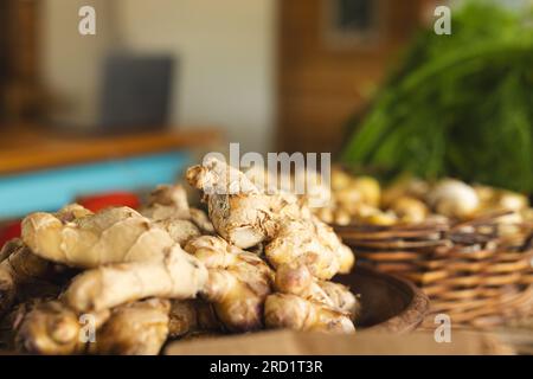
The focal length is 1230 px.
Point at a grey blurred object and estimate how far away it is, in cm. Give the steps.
Location: (135, 92)
Opposite edges: (111, 133), (156, 56)
Apparent size = √((156 - 111)² + (133 - 56)²) = 89 px
Real size ≈ 20.5 cm
Depth = focal length × real size / apparent size = 1230 × 20.5 / 89 = 283.3 cm
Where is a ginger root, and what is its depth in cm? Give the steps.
Location: (95, 237)
Opposite edges: (23, 236), (172, 239)
Apparent size = √((172 - 23)² + (239 - 236)²) = 149 px
Real size ≈ 10.6 cm
Depth = focal length × real size / apparent size = 1230 × 10.6 / 149 = 87.5 cm
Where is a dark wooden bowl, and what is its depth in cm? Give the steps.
Location: (386, 301)
Opposite edges: (339, 276), (422, 320)
Apparent size = √((422 - 339)² + (320 - 276)²) = 94 px
Real size ≈ 7.6 cm
Depth = focal length × real size / apparent size = 1230 × 7.6 / 94 = 99.4 cm
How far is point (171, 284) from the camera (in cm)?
85.5
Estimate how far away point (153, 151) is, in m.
2.769
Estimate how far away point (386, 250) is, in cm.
114.2
